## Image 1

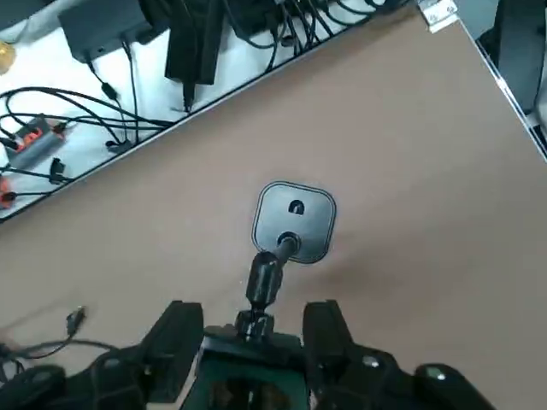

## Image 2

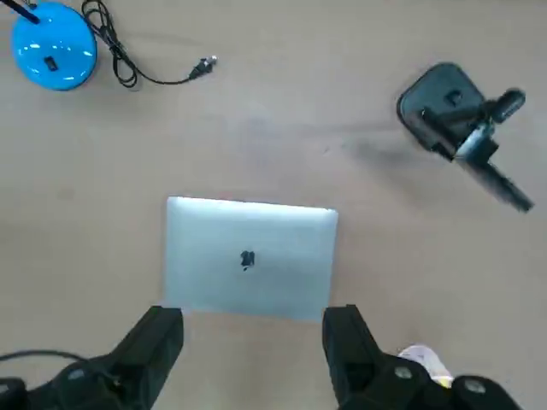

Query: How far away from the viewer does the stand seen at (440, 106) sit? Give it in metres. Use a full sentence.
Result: The depth at the stand seen at (440, 106) is 0.548 m.
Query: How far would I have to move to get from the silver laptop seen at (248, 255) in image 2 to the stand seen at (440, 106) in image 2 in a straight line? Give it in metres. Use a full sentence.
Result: The 3D distance between the silver laptop seen at (248, 255) in image 2 and the stand seen at (440, 106) in image 2 comes to 0.416 m.
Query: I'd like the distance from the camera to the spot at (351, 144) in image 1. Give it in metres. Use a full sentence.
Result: The z-distance from the camera to the spot at (351, 144) in image 1 is 0.543 m.
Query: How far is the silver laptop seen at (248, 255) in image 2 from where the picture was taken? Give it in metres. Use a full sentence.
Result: The silver laptop seen at (248, 255) in image 2 sits 0.599 m from the camera.
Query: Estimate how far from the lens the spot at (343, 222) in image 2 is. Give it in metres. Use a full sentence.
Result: The estimated depth of the spot at (343, 222) in image 2 from the camera is 0.597 m.
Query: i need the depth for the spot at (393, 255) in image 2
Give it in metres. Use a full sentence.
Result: The spot at (393, 255) in image 2 has a depth from the camera of 0.604 m.
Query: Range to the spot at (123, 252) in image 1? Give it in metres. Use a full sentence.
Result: The camera sees the spot at (123, 252) in image 1 at a depth of 0.567 m.
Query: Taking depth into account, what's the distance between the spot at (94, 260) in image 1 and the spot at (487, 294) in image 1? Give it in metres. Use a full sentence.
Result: Measured point to point, the spot at (94, 260) in image 1 and the spot at (487, 294) in image 1 are 0.649 m apart.
